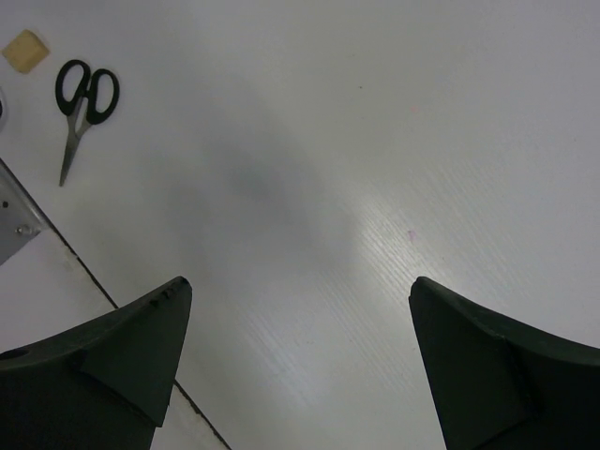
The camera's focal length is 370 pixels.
Is the scissor handle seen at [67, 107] most distant from the right or left edge of the photo?
right
Which direction in the picture, left or right, would the scissor handle travel if it were pushed directly toward the gripper?
right
